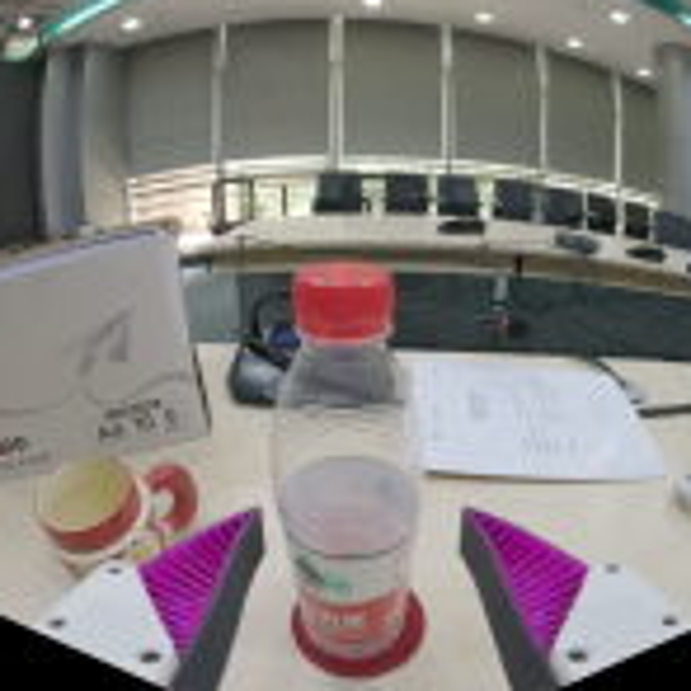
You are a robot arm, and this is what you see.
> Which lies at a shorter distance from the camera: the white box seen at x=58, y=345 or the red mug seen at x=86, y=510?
The red mug
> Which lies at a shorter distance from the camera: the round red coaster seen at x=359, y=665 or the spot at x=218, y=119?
The round red coaster seen at x=359, y=665
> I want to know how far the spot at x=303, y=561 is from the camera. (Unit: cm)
Around 16 cm
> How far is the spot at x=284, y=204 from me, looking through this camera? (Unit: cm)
Around 438 cm
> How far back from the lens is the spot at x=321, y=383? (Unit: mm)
Around 136 mm
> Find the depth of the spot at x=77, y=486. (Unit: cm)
Around 22 cm
